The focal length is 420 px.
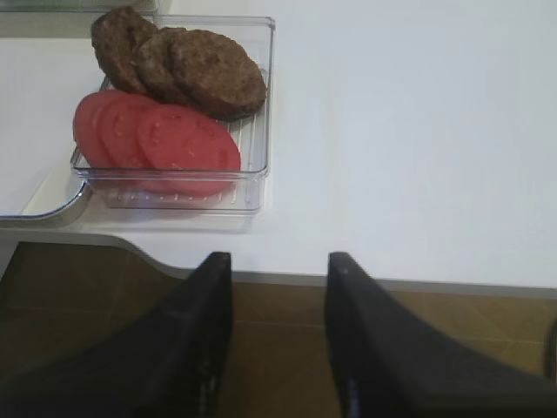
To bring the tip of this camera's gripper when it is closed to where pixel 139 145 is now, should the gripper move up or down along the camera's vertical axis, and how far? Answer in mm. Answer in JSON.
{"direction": "up", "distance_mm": 61}

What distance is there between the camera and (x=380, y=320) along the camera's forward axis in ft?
0.262

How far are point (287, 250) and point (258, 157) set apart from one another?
0.092 m

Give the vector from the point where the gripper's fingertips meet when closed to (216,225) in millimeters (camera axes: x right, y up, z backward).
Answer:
(-48, 3, -196)

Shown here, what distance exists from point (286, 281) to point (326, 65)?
0.240 m

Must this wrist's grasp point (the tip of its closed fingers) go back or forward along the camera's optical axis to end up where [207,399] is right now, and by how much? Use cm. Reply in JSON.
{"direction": "back", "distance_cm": 3.3}

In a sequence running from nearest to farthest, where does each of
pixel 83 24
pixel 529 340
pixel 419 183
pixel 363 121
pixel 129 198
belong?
pixel 129 198
pixel 419 183
pixel 363 121
pixel 83 24
pixel 529 340

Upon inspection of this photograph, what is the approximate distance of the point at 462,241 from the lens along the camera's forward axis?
12.39 inches

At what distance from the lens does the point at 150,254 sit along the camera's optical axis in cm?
30.3

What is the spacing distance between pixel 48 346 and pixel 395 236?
44.24 inches

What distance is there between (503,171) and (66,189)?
35.3cm

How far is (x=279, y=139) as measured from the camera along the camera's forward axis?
373 millimetres

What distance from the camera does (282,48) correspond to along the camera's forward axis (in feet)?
1.482

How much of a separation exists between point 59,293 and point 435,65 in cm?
117.1

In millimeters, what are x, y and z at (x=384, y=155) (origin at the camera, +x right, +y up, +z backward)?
(88, 35, -364)

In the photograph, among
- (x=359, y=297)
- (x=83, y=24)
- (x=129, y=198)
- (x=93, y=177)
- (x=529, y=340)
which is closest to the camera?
(x=359, y=297)

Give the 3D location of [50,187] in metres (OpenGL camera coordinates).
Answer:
(-0.180, 0.006, -0.334)

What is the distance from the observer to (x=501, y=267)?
0.302 m

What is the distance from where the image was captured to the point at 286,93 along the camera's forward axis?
409 mm

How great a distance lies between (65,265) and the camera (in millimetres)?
1258

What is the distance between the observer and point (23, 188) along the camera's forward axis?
0.333 metres

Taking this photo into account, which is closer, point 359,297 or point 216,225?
point 359,297

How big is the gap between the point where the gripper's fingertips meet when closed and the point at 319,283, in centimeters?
18.3

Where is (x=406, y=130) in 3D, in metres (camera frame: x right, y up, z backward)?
(0.113, 0.059, -0.382)

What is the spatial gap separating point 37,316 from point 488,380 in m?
1.345

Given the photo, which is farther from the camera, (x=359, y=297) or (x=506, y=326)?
(x=506, y=326)
